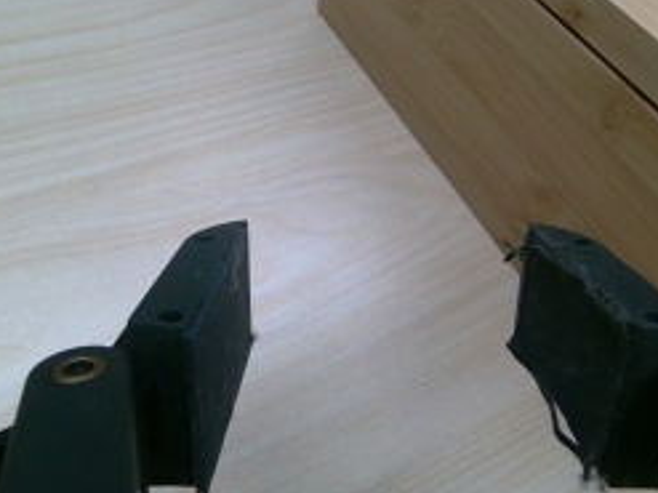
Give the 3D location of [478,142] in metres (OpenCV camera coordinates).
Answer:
(0.047, -0.033, 0.182)

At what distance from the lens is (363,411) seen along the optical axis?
0.16 metres

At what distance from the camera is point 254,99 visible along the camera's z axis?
21.8 cm

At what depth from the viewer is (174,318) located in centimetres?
7.5

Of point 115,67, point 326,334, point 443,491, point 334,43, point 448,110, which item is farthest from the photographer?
point 334,43

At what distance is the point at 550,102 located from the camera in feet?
0.49

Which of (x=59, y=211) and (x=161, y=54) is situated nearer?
(x=59, y=211)

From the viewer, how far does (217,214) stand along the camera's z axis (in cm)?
18.7

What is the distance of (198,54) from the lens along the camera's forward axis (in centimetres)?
22.9

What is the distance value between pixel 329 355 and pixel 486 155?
8.0cm

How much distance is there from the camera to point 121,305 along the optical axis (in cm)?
16.6

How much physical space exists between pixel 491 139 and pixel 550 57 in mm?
36

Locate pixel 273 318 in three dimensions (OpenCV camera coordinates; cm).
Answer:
(-1.6, 2.1, 16.8)

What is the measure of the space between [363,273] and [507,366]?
0.166 feet

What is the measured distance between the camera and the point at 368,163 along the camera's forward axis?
0.676 ft

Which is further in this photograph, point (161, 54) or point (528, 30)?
point (161, 54)

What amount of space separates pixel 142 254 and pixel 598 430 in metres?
0.14

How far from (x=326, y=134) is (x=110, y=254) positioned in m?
0.09

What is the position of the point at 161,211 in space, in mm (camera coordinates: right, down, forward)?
(-54, -11, 185)

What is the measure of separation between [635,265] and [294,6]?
18.2 cm

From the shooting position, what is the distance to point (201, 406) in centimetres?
7.4

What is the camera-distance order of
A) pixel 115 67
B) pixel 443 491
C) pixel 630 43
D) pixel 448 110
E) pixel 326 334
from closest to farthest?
1. pixel 630 43
2. pixel 443 491
3. pixel 326 334
4. pixel 448 110
5. pixel 115 67

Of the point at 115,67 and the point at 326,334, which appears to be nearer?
the point at 326,334
